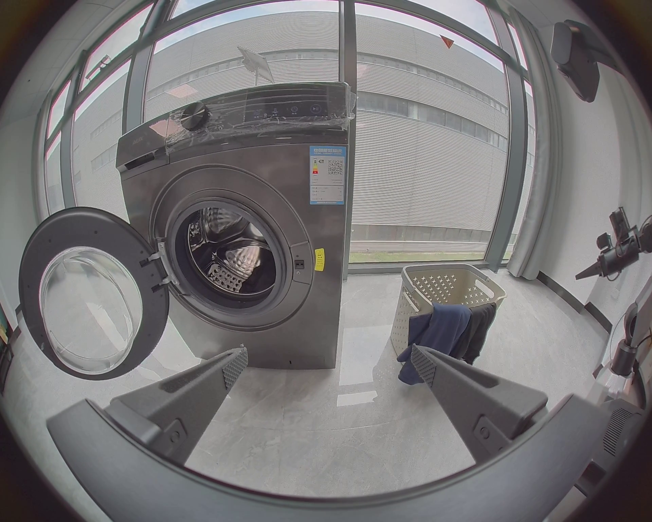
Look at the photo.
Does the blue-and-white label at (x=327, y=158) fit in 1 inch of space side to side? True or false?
False
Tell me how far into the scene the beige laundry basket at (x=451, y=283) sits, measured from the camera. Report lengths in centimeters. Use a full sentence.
In this image, the depth of the beige laundry basket at (x=451, y=283) is roughly 69.1 centimeters.
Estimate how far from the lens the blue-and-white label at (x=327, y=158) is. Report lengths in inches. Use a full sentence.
The distance between the lens and the blue-and-white label at (x=327, y=158) is 11.6 inches.
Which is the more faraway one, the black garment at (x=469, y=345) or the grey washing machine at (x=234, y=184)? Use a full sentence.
For the black garment at (x=469, y=345) versus the grey washing machine at (x=234, y=184), the deeper object is the black garment.
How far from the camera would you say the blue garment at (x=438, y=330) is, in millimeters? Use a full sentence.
The blue garment at (x=438, y=330) lies at roughly 416 millimeters from the camera.
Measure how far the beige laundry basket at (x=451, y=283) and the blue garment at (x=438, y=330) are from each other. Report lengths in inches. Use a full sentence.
The beige laundry basket at (x=451, y=283) and the blue garment at (x=438, y=330) are 15.3 inches apart.
